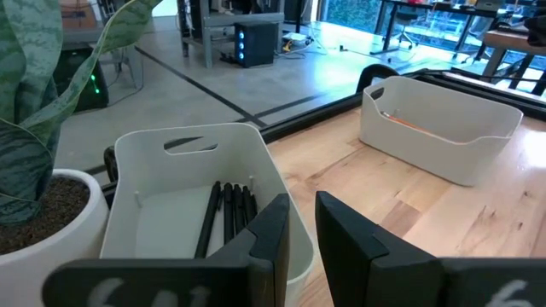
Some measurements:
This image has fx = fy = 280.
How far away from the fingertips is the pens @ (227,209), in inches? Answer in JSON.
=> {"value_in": 7.8}
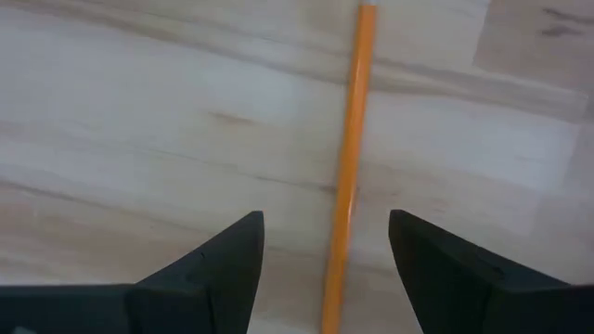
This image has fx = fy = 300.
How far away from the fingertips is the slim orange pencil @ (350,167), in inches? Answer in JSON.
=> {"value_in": 1.2}
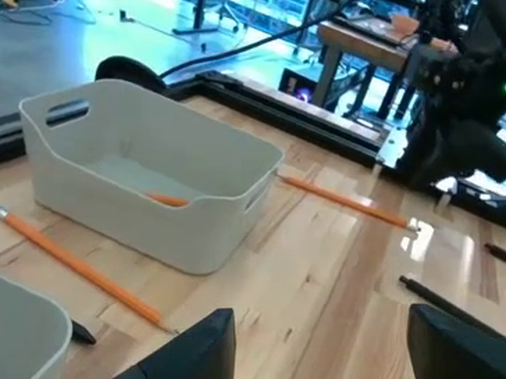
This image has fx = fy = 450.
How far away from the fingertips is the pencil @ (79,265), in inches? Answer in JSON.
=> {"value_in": 10.8}
